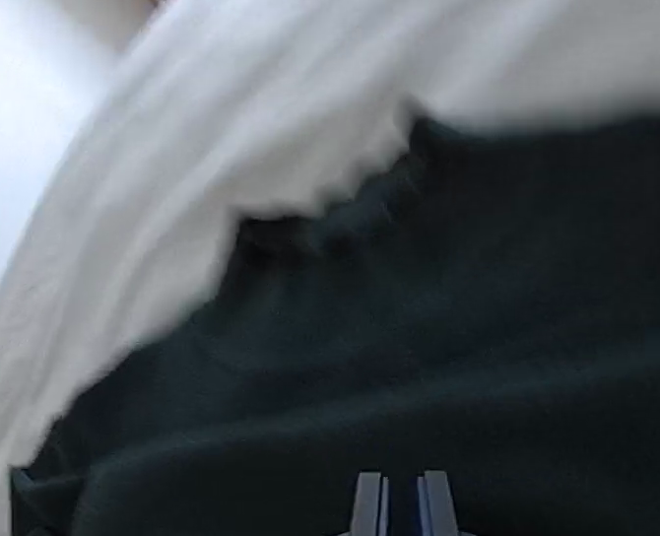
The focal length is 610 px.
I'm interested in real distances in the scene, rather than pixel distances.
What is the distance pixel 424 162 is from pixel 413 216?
0.021 m

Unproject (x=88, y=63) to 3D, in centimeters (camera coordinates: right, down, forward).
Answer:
(-81.3, -68.9, 182.3)

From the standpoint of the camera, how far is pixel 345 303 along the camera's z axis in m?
0.195

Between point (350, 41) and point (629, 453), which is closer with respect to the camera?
point (629, 453)

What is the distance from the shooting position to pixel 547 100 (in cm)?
19.0

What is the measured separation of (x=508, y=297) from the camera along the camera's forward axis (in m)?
0.153

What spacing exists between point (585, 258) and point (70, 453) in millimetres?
240

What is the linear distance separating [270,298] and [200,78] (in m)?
0.334

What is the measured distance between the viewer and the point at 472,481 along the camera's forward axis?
12.5 centimetres

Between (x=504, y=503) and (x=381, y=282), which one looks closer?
(x=504, y=503)

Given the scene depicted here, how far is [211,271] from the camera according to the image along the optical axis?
278mm

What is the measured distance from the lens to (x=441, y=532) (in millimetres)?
90

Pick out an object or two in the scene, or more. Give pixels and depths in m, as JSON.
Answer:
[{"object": "sweater", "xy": [590, 360], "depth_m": 0.125}]

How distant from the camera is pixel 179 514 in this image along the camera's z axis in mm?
170

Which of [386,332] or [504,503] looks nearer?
[504,503]

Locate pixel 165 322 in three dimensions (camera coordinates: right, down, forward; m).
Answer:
(-0.080, 0.025, 0.283)

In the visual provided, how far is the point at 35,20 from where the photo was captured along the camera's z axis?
5.490 ft

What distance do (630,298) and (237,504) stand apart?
0.388 feet
